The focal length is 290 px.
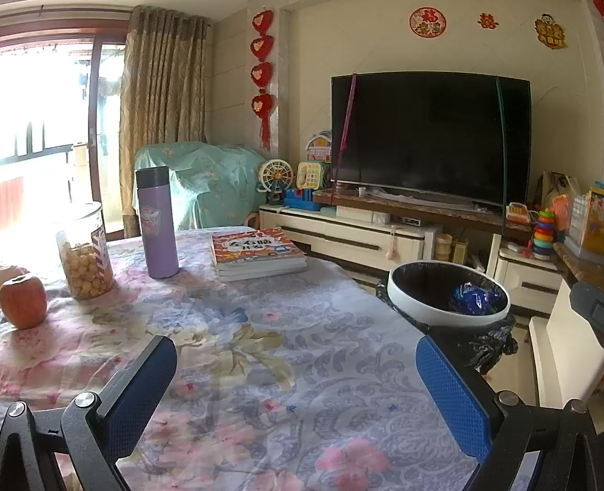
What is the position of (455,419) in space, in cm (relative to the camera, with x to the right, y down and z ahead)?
(4.6, 5.1, 6.7)

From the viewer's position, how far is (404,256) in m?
1.401

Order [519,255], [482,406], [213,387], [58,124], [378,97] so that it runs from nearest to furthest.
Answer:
[482,406] < [213,387] < [519,255] < [378,97] < [58,124]

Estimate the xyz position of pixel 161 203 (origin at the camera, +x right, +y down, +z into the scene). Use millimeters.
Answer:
(-224, -68, 431)

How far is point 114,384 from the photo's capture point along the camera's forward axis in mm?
68

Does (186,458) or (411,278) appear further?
(411,278)

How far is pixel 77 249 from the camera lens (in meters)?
0.350

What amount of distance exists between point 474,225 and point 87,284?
1.405 meters

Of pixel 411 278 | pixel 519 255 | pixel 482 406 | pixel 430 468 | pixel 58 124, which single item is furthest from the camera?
pixel 58 124

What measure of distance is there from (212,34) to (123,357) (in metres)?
3.019

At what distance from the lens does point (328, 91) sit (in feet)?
6.071

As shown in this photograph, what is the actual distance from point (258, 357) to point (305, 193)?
160.0 centimetres

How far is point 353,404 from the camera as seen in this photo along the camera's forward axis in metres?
0.219

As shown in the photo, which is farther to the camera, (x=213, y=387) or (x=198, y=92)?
(x=198, y=92)

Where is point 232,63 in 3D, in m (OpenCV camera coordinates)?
(-0.607, -1.620, 2.218)

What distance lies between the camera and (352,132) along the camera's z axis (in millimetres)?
1667

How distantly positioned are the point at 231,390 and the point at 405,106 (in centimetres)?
164.7

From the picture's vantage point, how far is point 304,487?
0.474 ft

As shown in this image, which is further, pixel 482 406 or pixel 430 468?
pixel 430 468

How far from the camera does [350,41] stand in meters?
1.652

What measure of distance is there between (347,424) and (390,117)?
1647 mm

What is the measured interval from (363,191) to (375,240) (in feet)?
1.075

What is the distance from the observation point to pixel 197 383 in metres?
0.233
